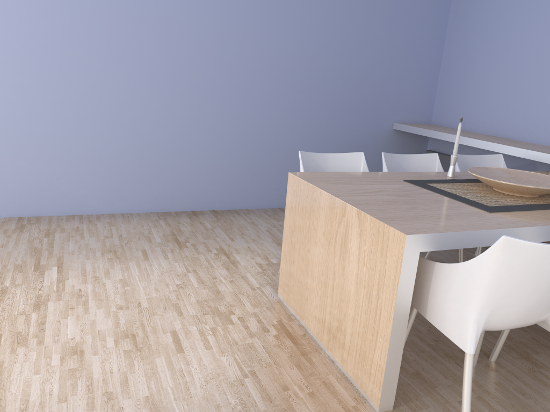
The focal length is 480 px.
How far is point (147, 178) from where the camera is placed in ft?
12.9

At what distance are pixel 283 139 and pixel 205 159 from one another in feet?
2.43

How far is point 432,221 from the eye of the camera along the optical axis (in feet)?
5.92

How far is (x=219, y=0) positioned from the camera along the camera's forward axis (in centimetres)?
377

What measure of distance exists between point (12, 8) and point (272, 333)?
283 centimetres

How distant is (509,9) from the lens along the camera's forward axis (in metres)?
3.96

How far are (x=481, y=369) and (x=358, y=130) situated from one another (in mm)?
2834

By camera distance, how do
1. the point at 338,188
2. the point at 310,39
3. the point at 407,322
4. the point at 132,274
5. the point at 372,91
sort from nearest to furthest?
1. the point at 407,322
2. the point at 338,188
3. the point at 132,274
4. the point at 310,39
5. the point at 372,91

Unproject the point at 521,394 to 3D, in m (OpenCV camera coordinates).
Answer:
(1.03, 0.79, 1.99)

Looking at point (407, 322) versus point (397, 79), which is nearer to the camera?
point (407, 322)

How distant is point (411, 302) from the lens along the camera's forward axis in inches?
67.5

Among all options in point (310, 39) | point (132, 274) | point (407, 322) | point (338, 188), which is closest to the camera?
point (407, 322)

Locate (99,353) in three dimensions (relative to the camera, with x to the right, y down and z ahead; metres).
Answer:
(-0.75, 0.63, 2.04)

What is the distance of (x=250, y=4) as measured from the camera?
3.86 meters

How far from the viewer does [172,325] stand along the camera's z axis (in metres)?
2.30

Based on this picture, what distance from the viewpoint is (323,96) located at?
4337 mm

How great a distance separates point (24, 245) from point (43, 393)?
1.61 metres

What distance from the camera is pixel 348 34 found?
426 centimetres

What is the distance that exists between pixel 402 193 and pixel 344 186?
0.27 m

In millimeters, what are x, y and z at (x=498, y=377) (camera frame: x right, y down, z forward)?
(987, 757, 2101)

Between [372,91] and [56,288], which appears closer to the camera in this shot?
[56,288]

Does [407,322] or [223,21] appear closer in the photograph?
[407,322]

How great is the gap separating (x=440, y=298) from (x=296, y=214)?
921 mm
